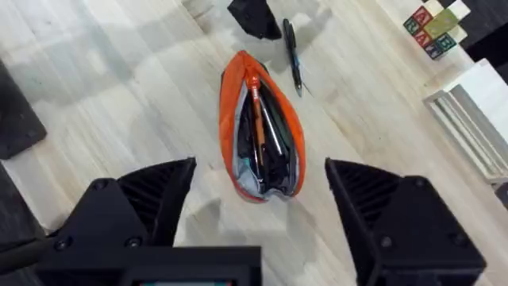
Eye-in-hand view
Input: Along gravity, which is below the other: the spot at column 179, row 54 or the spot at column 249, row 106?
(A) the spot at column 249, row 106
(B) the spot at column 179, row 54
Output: B
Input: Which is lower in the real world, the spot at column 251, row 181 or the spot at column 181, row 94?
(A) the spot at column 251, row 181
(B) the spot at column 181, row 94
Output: B
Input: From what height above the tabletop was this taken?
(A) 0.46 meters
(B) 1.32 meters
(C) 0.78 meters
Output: A
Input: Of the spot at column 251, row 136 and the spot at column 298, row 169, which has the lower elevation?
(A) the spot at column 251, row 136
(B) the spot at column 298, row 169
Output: A
